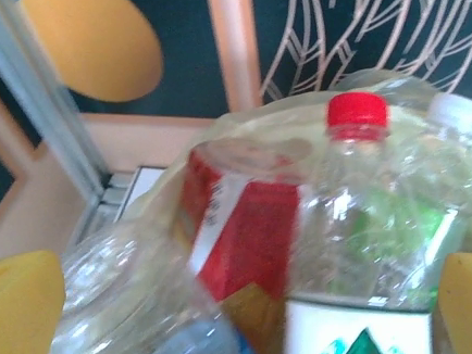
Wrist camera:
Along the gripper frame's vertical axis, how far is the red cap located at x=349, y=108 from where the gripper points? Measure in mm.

Move the gripper 21 millimeters down.

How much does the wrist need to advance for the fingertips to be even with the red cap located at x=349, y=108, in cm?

Something like 13.0 centimeters.

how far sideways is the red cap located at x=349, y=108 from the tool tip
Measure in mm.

Roughly 51 millimeters to the right.

